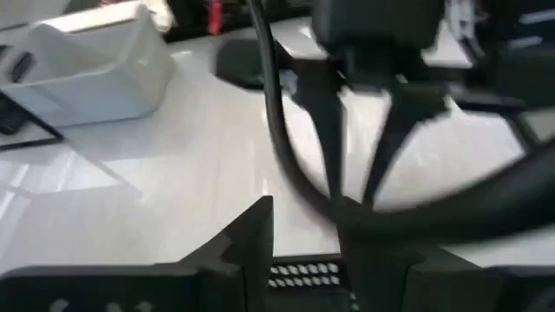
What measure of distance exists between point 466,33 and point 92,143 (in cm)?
48.9

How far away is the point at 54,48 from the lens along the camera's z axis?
0.41 metres

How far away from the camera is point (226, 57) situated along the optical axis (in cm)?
16.9

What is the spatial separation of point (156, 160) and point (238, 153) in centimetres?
10.0

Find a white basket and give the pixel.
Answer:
(87,70)

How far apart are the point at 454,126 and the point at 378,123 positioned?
0.07 meters

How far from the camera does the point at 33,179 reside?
347 mm

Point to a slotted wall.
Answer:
(303, 276)

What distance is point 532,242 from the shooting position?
0.694 ft

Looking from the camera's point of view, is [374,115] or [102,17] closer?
[374,115]

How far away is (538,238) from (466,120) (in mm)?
120

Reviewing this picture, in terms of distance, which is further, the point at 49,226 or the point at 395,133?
the point at 49,226

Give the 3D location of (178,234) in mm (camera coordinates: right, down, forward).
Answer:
(-99, 74, 272)

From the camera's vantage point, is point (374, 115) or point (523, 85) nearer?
point (523, 85)

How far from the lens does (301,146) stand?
299mm

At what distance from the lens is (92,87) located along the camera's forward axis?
12.47 inches

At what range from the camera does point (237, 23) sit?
42.6cm

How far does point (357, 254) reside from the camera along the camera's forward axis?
0.08m

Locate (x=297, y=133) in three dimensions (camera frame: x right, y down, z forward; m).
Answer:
(0.020, -0.027, 0.308)
